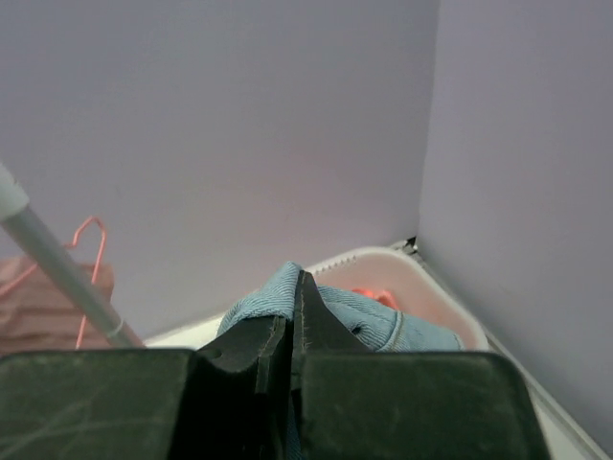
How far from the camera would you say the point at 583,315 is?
The point at 583,315 sits about 535 millimetres away.

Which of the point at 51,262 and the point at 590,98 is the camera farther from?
I think the point at 590,98.

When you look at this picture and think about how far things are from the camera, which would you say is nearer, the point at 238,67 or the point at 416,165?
Pretty sure it's the point at 238,67.

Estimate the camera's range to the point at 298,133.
It's 606 millimetres away.

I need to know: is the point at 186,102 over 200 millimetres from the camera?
Yes

